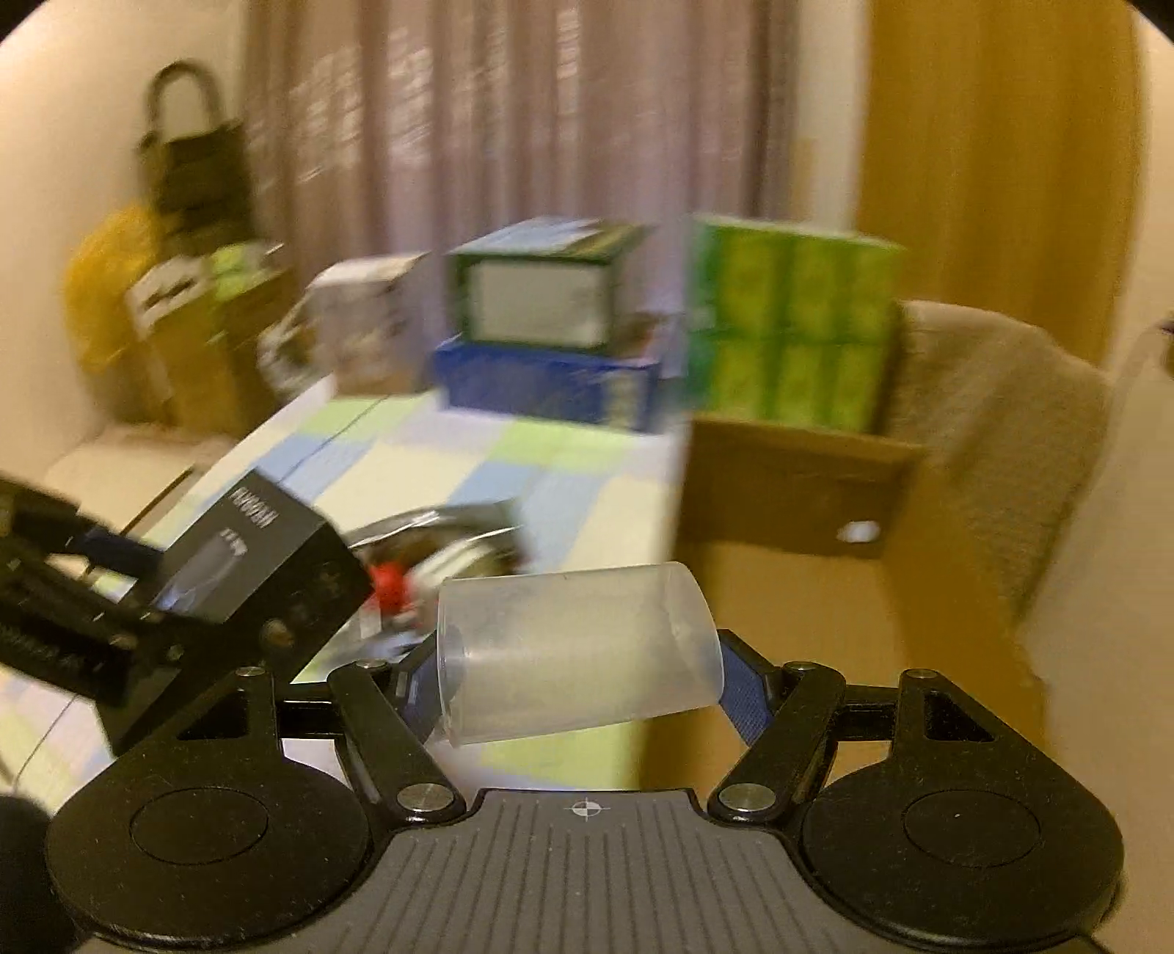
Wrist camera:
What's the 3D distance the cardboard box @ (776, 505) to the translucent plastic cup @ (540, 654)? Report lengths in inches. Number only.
15.5
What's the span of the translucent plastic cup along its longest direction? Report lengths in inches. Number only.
2.5
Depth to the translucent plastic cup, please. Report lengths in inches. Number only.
4.7
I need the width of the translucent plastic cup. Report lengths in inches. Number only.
1.5
